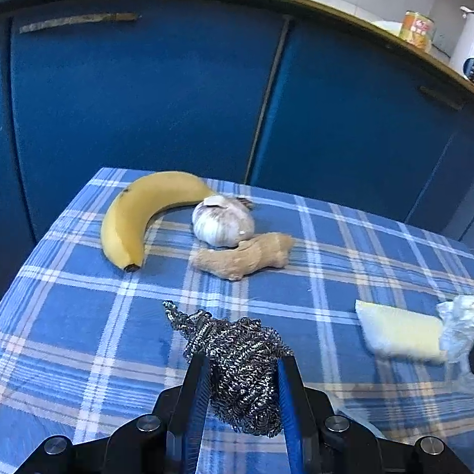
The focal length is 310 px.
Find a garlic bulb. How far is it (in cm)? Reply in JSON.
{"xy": [223, 223], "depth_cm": 26.0}
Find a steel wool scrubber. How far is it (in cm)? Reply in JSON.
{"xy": [238, 341], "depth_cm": 12.7}
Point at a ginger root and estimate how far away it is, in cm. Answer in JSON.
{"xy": [243, 256], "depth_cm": 25.0}
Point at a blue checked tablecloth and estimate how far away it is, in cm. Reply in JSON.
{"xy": [91, 341], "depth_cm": 18.7}
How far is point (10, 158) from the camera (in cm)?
33.7
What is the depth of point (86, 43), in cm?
27.0
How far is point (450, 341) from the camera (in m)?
0.131
